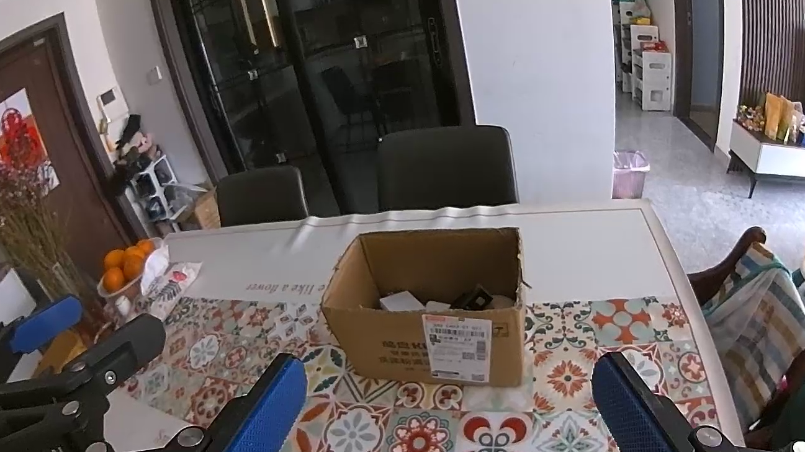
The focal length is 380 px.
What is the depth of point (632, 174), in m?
1.839
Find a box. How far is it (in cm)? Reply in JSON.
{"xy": [437, 265], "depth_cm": 54.5}
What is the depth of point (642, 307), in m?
0.529
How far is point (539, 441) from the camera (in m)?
0.403
